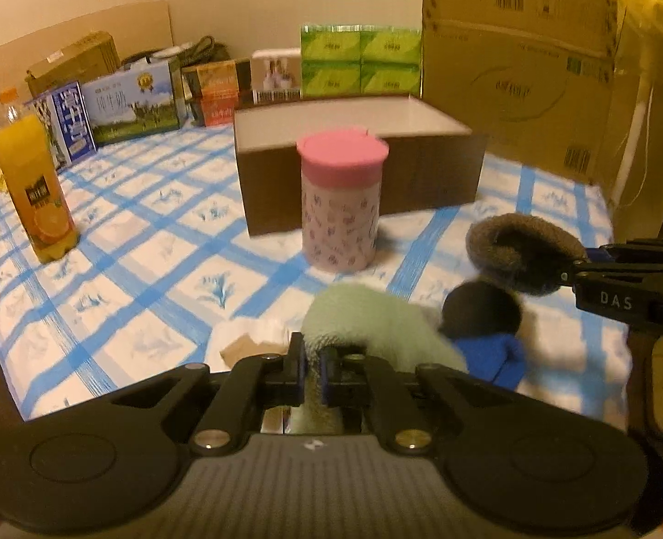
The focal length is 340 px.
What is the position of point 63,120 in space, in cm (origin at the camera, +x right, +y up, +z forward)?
(-67.1, 37.1, 60.5)

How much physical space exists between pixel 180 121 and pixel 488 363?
0.902 m

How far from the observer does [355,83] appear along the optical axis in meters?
0.645

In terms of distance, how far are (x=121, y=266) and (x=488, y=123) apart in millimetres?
676

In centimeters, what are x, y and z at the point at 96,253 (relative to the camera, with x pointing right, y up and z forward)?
(-32.5, 1.9, 39.6)

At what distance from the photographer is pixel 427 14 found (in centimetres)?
50.6

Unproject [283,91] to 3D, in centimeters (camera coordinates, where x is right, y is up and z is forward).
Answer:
(-10.8, 40.7, 70.8)

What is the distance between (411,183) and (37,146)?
0.514m

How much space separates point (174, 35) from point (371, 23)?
1.139 m

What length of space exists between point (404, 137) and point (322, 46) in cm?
39.6

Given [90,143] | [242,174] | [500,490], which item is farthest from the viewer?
[90,143]

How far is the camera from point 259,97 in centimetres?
72.3

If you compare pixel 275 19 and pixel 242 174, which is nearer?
pixel 242 174

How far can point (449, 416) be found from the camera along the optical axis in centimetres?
7.2

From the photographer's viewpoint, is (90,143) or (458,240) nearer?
(458,240)

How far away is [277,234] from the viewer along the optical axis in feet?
1.386

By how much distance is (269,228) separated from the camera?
41.6cm

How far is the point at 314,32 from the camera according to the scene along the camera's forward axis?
1.931 ft

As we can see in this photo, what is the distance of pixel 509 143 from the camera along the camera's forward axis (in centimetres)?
58.3

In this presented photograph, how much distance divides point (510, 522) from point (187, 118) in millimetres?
1029

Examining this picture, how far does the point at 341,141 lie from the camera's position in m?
0.323

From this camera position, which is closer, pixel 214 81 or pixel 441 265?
pixel 441 265

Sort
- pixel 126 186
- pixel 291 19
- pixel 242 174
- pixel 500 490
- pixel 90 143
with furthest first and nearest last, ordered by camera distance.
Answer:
pixel 291 19, pixel 90 143, pixel 126 186, pixel 242 174, pixel 500 490
